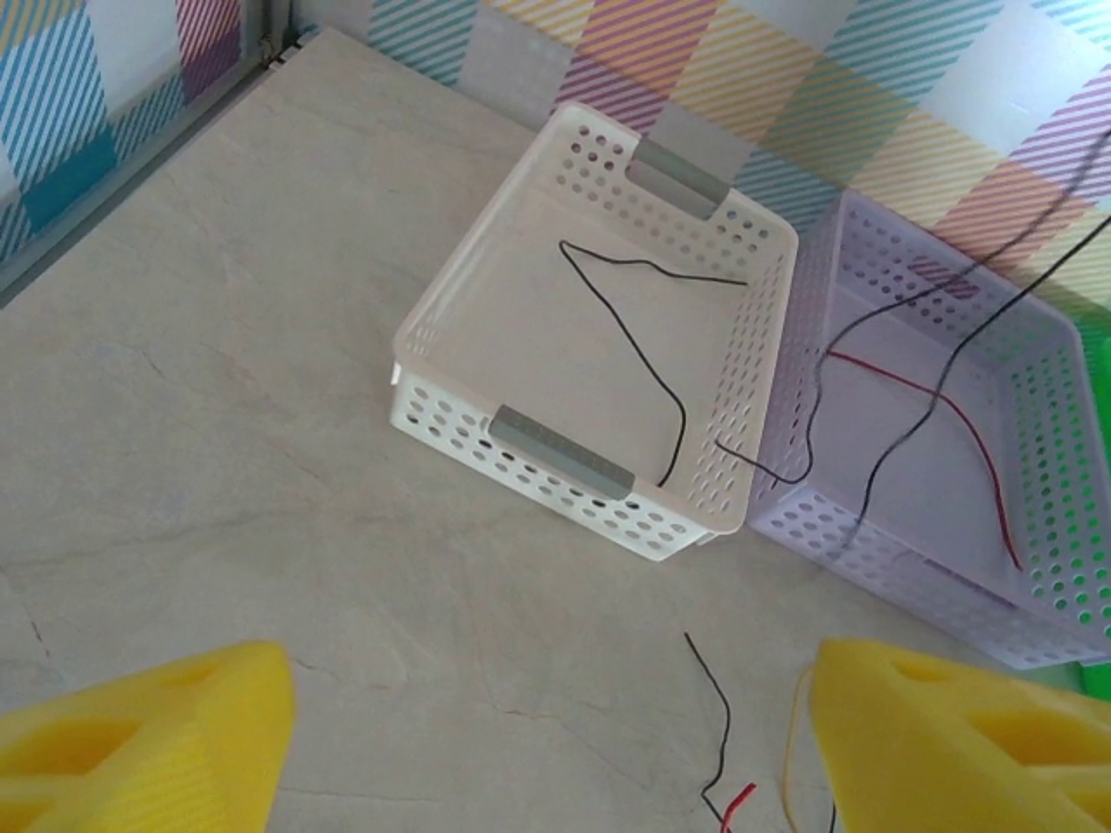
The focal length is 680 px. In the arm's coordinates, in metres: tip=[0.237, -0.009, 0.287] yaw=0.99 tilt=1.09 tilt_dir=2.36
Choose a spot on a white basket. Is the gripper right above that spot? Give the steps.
White basket: at (507, 330)
Going straight down, the gripper lands at: (330, 817)
Offset right in the picture ≈ 0.069 m
Offset up in the picture ≈ 0.299 m
Picture right, in the arm's axes = (cos(yaw), sin(yaw)) = (cos(0.99), sin(0.99)) = (0.549, 0.836)
Picture up, in the arm's axes = (-sin(yaw), cos(yaw)) = (-0.836, 0.549)
Move = offset right × picture right + offset up × picture up = 0.069 × (0.549, 0.836) + 0.299 × (-0.836, 0.549) = (-0.212, 0.222) m
Target = tip + move = (0.237, -0.009) + (-0.212, 0.222) = (0.025, 0.213) m
Distance to move = √((-0.212)² + 0.222²) = 0.307 m
Lined up (within 0.02 m)? 0.307 ≥ 0.02, so no
